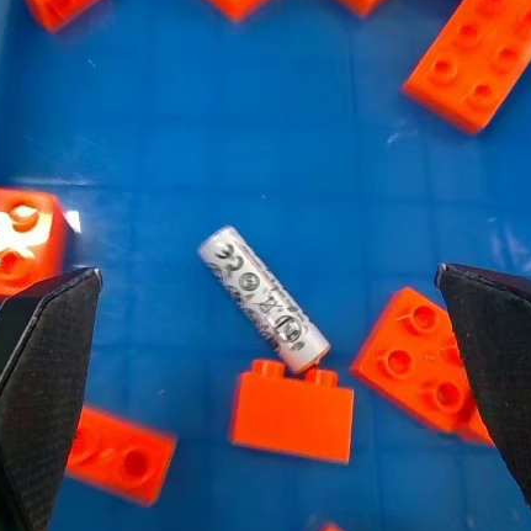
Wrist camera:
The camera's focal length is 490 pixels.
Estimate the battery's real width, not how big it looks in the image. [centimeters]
Best guess: 1.4 cm.
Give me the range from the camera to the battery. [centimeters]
Depth: 14.7 cm.
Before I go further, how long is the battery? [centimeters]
Roughly 5.0 cm.
